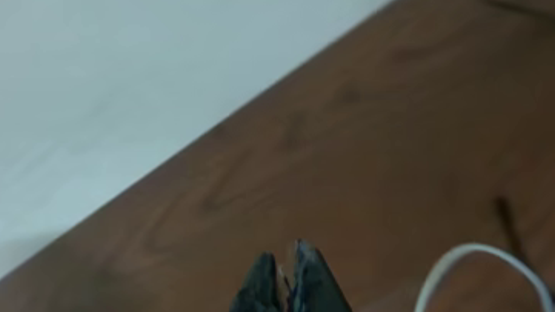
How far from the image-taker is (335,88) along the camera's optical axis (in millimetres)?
604

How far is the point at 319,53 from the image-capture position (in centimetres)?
63.3

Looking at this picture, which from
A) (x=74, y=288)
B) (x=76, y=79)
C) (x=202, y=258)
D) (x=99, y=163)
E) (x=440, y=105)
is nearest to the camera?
(x=440, y=105)

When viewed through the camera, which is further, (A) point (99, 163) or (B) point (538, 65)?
(A) point (99, 163)

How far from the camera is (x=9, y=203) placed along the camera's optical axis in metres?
0.707

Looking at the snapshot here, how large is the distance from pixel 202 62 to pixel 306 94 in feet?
0.445

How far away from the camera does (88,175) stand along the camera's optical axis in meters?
0.705

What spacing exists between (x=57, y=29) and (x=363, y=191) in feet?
1.182

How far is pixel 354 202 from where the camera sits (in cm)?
53.7

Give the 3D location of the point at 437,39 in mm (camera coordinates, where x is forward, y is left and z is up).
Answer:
(548, -178, 130)

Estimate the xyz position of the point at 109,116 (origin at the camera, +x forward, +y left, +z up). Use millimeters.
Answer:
(624, 211, 51)

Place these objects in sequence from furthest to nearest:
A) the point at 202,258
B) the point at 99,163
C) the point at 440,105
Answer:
the point at 99,163 > the point at 202,258 > the point at 440,105

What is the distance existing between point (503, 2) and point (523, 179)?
0.643 ft

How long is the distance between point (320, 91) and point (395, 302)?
10.31 inches

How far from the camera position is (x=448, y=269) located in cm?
46.1

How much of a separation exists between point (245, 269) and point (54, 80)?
30.5cm

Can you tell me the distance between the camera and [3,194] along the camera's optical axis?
68.9 cm

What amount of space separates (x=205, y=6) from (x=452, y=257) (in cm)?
35.4

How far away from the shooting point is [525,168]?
0.452m

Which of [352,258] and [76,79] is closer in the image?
[352,258]

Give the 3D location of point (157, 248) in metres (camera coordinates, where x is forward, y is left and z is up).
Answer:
(0.677, 0.160, -0.122)

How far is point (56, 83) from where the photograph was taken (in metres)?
0.560

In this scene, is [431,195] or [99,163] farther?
[99,163]
